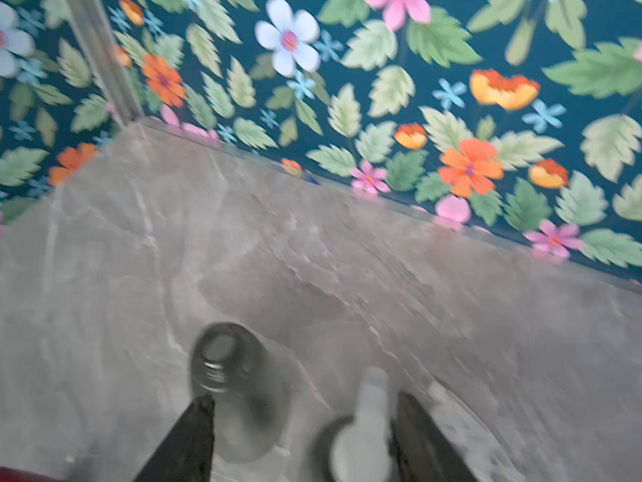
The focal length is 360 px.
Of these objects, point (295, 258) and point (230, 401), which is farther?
point (295, 258)

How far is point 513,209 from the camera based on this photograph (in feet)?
1.524

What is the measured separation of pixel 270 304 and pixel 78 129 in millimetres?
473

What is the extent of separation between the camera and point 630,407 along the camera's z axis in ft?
1.233

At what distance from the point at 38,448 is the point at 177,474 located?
1.230ft

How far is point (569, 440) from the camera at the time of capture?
0.357m

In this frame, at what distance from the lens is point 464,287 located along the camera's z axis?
44.4 centimetres

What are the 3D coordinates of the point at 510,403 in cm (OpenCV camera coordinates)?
(17.9, 14.3, 37.2)

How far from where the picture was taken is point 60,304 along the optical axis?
1.335ft

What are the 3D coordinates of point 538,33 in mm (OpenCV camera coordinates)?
(195, -176, 327)

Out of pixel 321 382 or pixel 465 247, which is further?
pixel 465 247

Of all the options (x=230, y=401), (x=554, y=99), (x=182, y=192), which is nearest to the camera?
(x=230, y=401)

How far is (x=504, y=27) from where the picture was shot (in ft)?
1.095

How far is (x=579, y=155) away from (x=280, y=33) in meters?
0.354

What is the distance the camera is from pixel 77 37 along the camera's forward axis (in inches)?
20.48

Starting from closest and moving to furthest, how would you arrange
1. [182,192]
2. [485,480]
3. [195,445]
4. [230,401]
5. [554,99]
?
[195,445] < [230,401] < [485,480] < [554,99] < [182,192]

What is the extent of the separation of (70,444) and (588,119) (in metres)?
0.574

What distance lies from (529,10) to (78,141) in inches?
26.47

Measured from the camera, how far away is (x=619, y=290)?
44.9 cm

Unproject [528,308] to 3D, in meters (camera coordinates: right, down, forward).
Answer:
(0.231, 0.068, 0.432)

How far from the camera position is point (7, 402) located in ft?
1.135

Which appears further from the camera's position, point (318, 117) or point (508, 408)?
point (318, 117)

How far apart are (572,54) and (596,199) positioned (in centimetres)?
16.1
